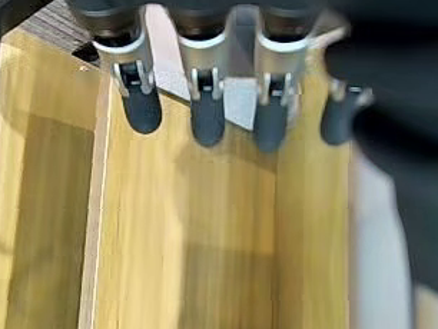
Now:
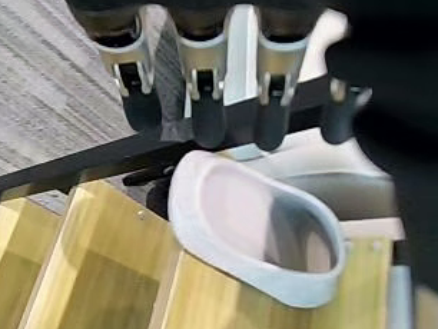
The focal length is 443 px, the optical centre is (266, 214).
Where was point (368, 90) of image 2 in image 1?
on the gripper
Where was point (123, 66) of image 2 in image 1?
on the gripper
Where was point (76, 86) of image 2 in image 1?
out of view
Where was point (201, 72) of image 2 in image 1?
on the gripper
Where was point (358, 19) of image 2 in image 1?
on the gripper
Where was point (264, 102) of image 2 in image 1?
on the gripper
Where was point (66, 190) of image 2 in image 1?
out of view
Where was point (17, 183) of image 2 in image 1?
out of view
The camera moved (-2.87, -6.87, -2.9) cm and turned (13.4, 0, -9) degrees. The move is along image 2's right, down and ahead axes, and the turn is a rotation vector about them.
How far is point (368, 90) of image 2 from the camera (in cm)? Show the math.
Same point in image 1: it moves with the camera, so can't triangulate
Depth ≈ 6.4 cm
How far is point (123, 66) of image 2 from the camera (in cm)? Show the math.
Same point in image 1: it moves with the camera, so can't triangulate
Depth ≈ 13.9 cm
